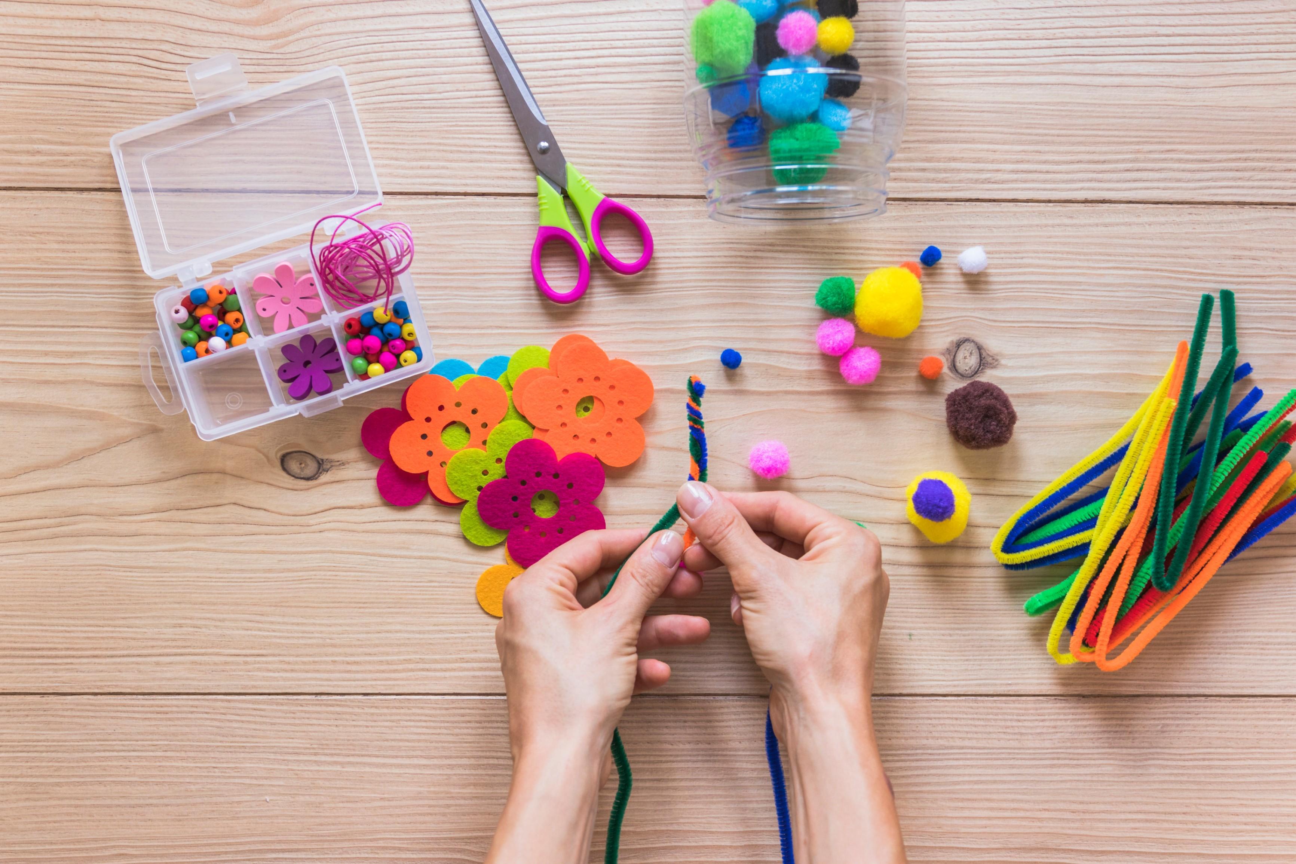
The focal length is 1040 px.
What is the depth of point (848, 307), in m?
0.47
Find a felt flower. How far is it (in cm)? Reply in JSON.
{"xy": [586, 403], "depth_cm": 48.5}
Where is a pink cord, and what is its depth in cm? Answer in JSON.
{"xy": [362, 260], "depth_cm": 47.1}
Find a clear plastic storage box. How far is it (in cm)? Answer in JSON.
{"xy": [245, 210], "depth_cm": 48.0}
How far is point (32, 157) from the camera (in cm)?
48.3
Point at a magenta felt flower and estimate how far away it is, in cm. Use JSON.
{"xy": [542, 499], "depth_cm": 48.2}
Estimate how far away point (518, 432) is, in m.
0.48
